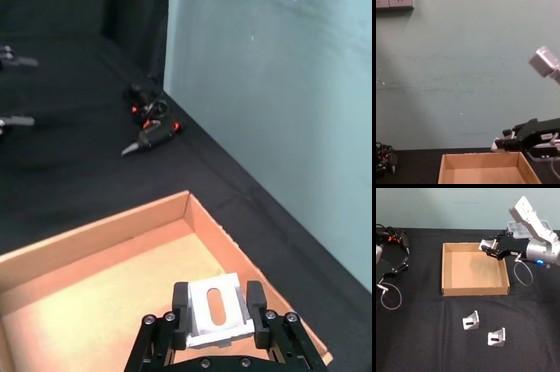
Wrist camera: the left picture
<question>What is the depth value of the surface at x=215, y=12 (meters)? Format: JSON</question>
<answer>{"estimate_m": 0.798}</answer>
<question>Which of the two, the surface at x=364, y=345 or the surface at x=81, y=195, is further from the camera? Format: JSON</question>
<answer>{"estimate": "surface at x=81, y=195"}</answer>
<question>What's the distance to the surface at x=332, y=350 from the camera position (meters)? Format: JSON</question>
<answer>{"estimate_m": 0.277}</answer>
